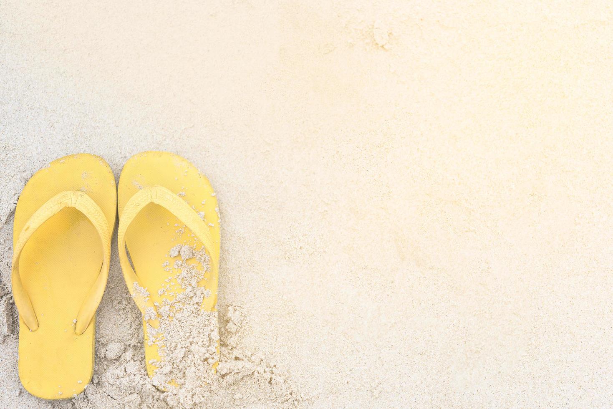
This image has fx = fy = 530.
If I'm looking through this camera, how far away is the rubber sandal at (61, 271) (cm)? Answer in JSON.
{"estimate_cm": 57.3}

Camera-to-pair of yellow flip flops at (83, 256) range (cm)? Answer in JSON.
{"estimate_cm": 57.7}

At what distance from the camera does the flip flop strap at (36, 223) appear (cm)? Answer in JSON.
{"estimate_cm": 53.2}

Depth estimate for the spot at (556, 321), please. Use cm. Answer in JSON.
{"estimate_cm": 58.8}

